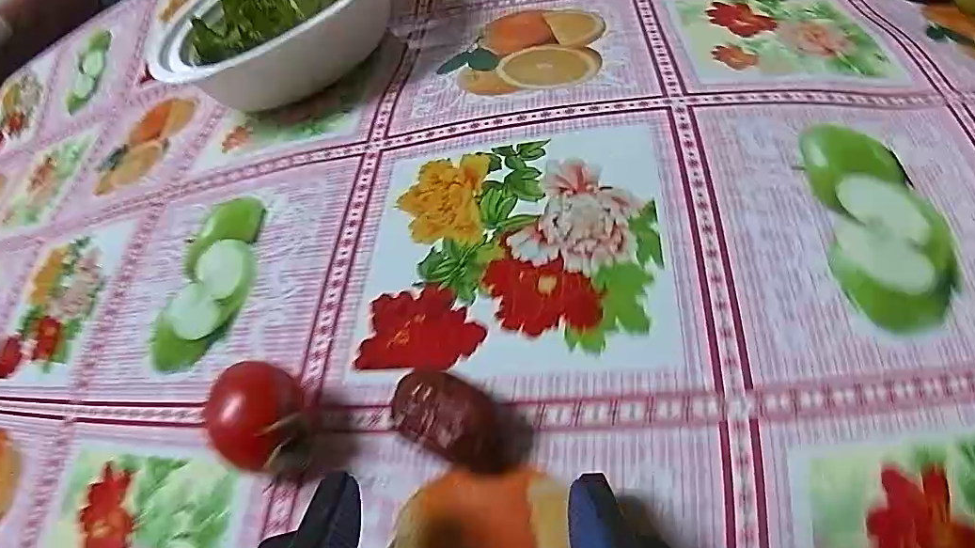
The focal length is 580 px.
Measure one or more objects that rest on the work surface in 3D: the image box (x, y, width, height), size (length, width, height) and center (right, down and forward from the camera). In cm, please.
dried red date: [390, 370, 118, 103], [2.9, 1.8, 1.6], [-0.9, 3.7, 14.2] cm
red tomato: [206, 361, 104, 113], [3.0, 2.5, 2.5], [-6.1, 4.1, 14.9] cm

